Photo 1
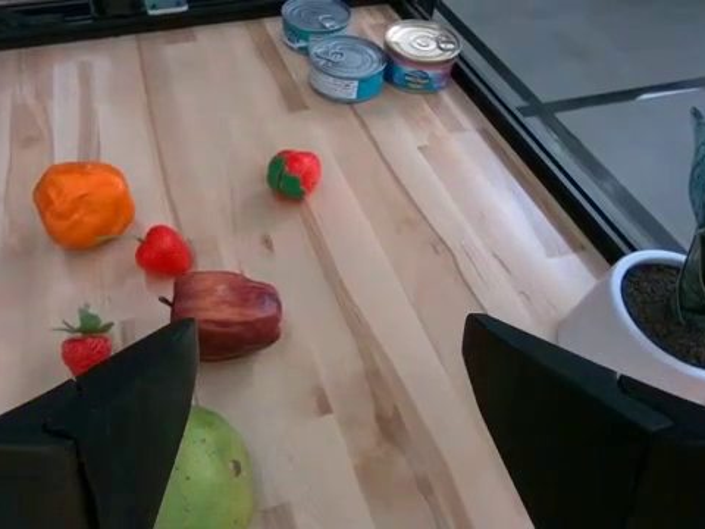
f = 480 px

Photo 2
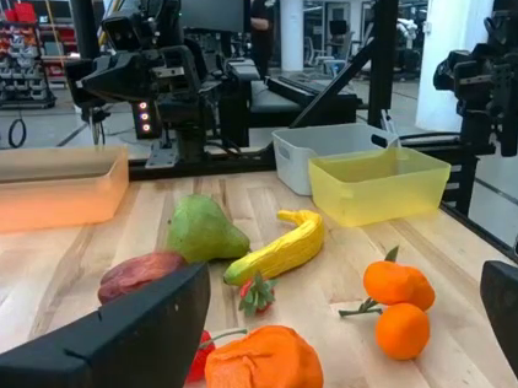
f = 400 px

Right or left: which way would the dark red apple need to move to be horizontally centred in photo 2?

right

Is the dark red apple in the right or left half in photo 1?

left

